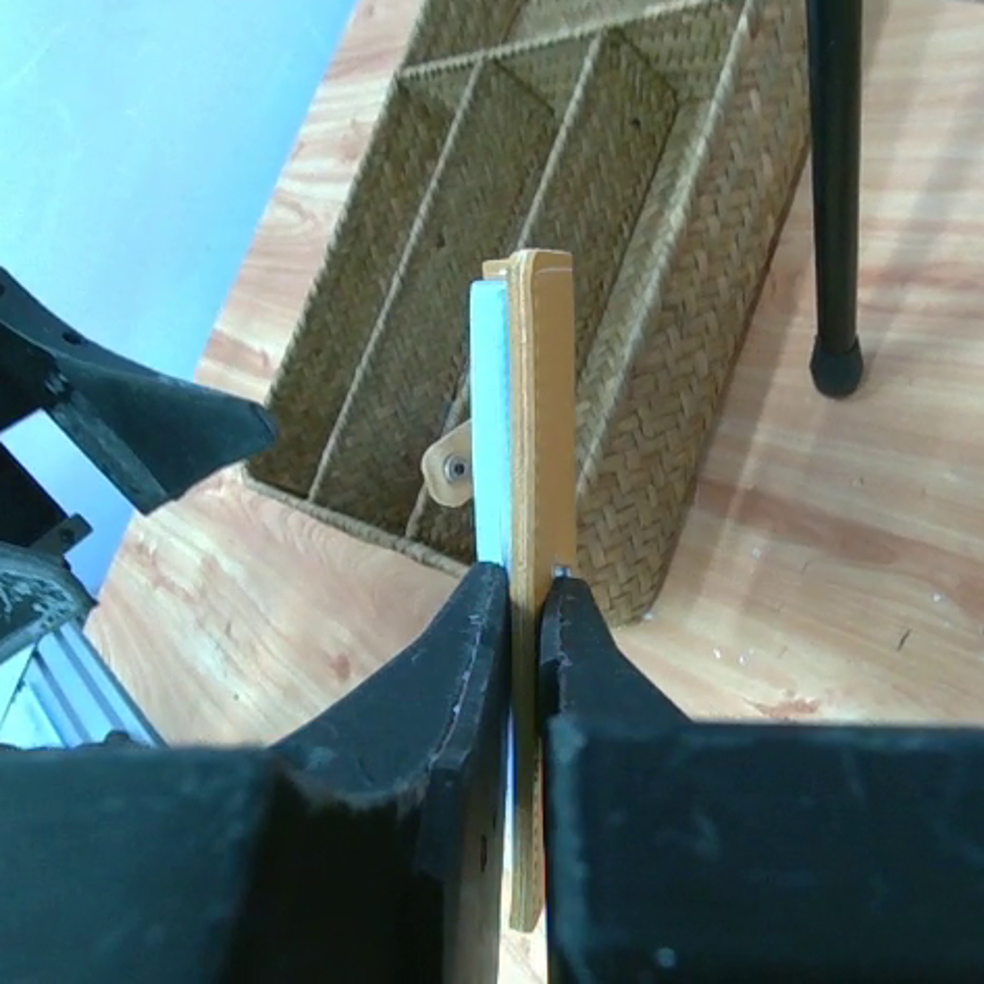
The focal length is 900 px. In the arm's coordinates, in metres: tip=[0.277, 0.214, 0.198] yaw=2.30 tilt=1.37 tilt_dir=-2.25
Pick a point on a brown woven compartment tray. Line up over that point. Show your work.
Brown woven compartment tray: at (591, 132)
Spot straight below the gripper: (925, 730)
Error right in the picture ≈ -0.083 m
Error up in the picture ≈ 0.261 m
Picture right, in the arm's axes = (cos(yaw), sin(yaw)) = (cos(2.30), sin(2.30)) = (-0.666, 0.746)
Picture up, in the arm's axes = (-sin(yaw), cos(yaw)) = (-0.746, -0.666)
Move = error right × picture right + error up × picture up = -0.083 × (-0.666, 0.746) + 0.261 × (-0.746, -0.666) = (-0.139, -0.236) m
New position = tip + move = (0.277, 0.214) + (-0.139, -0.236) = (0.138, -0.022) m
Distance to move = √((-0.139)² + (-0.236)²) = 0.274 m
Lined up already (within 0.02 m)? 0.274 ≥ 0.02, so no
